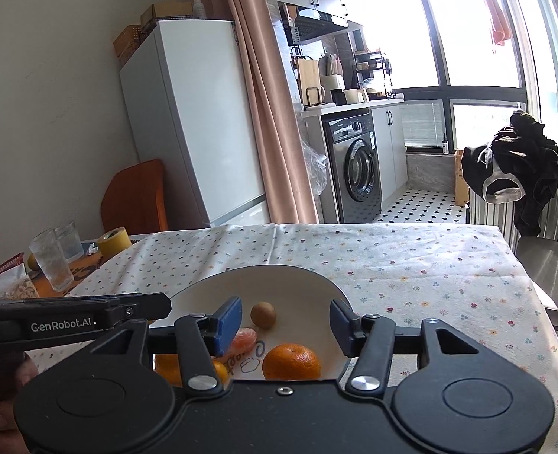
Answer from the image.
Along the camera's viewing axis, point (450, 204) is 2041 mm out.
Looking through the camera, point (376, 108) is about 1943 mm away.
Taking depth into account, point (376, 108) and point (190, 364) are 2253 mm apart.
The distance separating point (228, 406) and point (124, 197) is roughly 1350 mm.
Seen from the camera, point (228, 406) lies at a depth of 49 mm.
